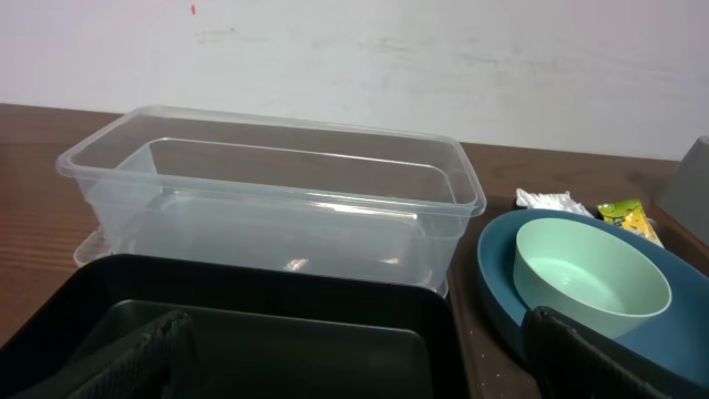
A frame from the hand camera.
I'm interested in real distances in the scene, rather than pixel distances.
Judging from the image, how far is pixel [526, 376] from pixel [667, 360]?
Answer:
11.4 cm
Which lies at the greater depth: pixel [30, 155] or pixel [526, 376]?
Answer:
pixel [30, 155]
Which sits further from the lens, pixel [92, 58] or pixel [667, 360]?
Answer:
pixel [92, 58]
How much deeper does pixel [482, 222] sit in the image than pixel [484, 259]?
Answer:
11.0 cm
How far from the camera would you say pixel [499, 74] is?
Answer:
56.4 cm
What's the as-the-crow-flies distance from pixel [482, 222] to pixel [499, 74]?
Answer:
27.5 cm
